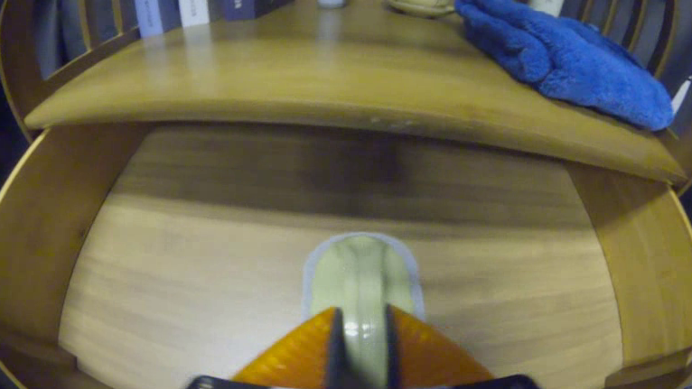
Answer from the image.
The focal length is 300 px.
In this photo, of the spot at pixel <201, 173> and the spot at pixel <198, 127>, the more distant one is the spot at pixel <198, 127>.
The actual distance between the spot at pixel <574, 162> and the spot at pixel <165, 323> is close to 422 millimeters.
Seen from the camera, the spot at pixel <158, 263> lies at a depth of 191 millimeters.
Of the spot at pixel <574, 162> and the spot at pixel <165, 323>, the one sitting further away is the spot at pixel <574, 162>.
The distance between the camera and the spot at pixel <193, 91> comes out to 129 millimeters.
The spot at pixel <468, 251> sits 208 millimeters from the camera.
